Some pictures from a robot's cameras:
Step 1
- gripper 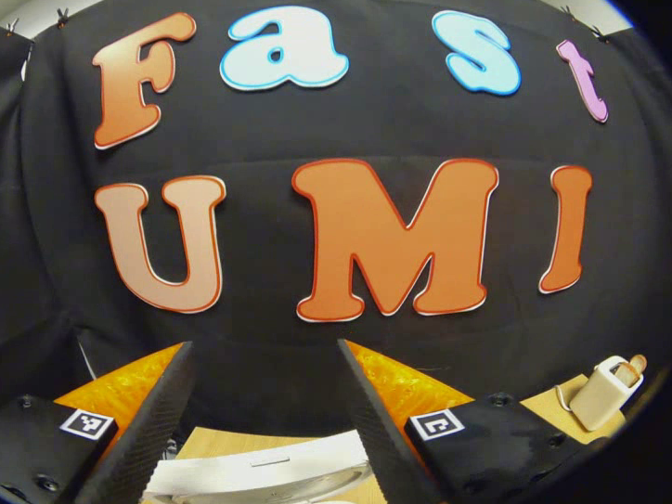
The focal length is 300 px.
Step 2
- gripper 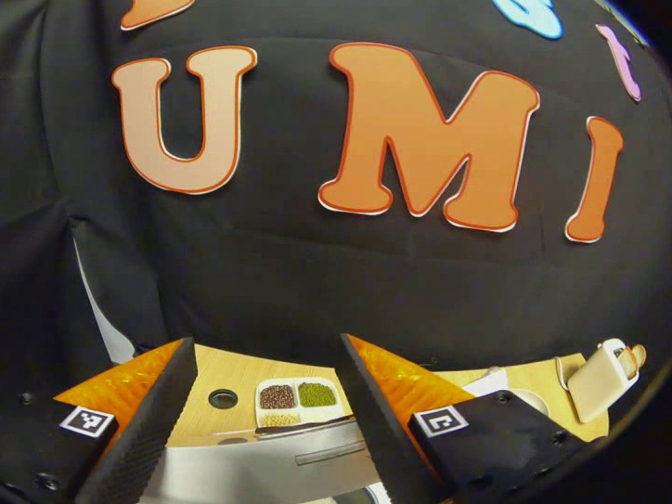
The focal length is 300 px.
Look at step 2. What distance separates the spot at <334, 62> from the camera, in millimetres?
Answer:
360 mm
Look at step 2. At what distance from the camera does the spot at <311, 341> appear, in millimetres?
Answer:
637 mm
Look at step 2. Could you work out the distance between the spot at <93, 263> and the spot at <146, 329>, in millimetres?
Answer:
307 mm
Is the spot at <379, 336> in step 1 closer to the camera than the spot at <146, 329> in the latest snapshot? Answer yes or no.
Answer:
yes
